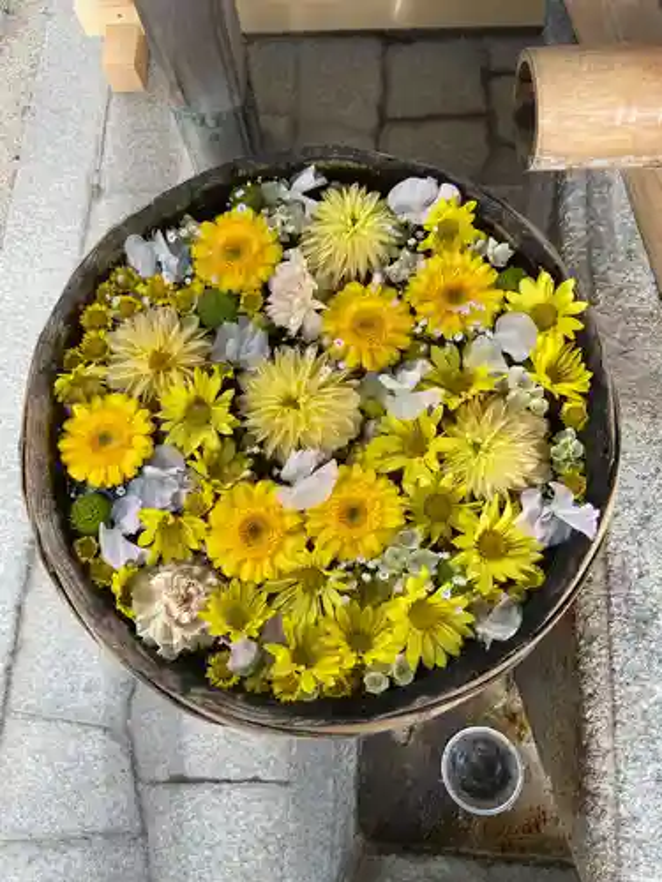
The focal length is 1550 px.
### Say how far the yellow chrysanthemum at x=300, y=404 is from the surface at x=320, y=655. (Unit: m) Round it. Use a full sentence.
The real-world distance between the yellow chrysanthemum at x=300, y=404 and the surface at x=320, y=655 is approximately 0.2 m.

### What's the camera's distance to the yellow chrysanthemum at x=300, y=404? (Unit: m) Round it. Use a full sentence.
The camera sees the yellow chrysanthemum at x=300, y=404 at a depth of 1.3 m.

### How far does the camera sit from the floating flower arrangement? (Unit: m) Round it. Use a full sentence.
The picture puts the floating flower arrangement at a depth of 1.3 m.

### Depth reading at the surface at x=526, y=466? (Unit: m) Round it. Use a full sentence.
The distance from the camera to the surface at x=526, y=466 is 1.2 m.

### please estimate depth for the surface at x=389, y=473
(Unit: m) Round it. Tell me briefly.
The surface at x=389, y=473 sits 1.3 m from the camera.

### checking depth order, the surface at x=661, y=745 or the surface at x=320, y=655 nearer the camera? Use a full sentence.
When the surface at x=661, y=745 and the surface at x=320, y=655 are compared by distance to the camera, the closer is the surface at x=320, y=655.

